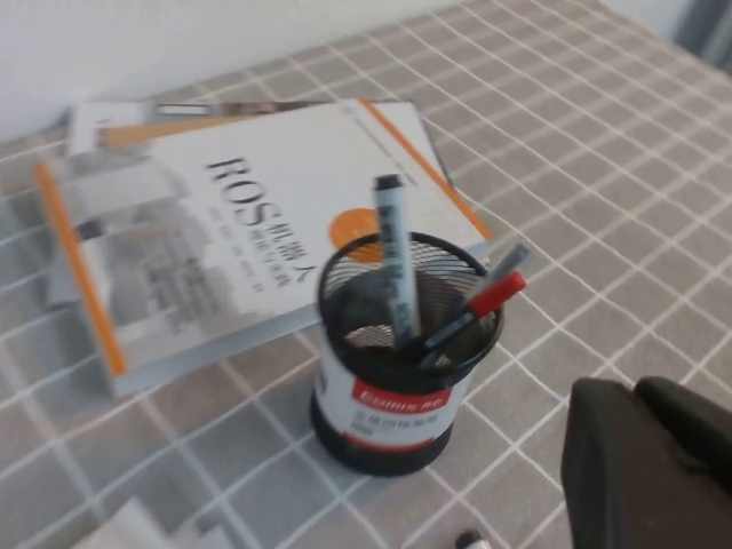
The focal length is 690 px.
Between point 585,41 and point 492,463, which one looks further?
point 585,41

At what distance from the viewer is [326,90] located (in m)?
0.617

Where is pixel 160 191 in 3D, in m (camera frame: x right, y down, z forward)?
(-0.131, -0.061, 0.462)

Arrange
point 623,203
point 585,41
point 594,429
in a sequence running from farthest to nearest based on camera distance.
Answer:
point 585,41 > point 623,203 > point 594,429

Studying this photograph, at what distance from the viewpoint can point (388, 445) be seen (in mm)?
343

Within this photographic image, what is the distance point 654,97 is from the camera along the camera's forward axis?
0.662 metres

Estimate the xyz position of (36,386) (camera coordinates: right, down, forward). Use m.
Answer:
(-0.179, 0.057, 0.388)

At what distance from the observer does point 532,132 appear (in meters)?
0.604

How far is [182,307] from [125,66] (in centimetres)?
25.4

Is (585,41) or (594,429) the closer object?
(594,429)

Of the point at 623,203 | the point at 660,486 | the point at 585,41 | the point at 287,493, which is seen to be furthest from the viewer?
the point at 585,41

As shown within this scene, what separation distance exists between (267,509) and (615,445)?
290mm

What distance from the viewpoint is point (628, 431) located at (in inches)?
3.60

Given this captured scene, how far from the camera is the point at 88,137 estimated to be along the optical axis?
51.9cm

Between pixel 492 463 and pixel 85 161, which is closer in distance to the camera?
pixel 492 463

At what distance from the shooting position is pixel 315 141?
514 millimetres

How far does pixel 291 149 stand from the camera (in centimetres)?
50.4

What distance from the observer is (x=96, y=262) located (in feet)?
1.380

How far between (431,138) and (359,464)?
0.316 metres

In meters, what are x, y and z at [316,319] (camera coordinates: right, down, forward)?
(-0.026, 0.022, 0.431)

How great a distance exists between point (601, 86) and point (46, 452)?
0.568 metres

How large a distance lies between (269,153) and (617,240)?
0.264 metres

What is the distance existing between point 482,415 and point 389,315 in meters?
0.097
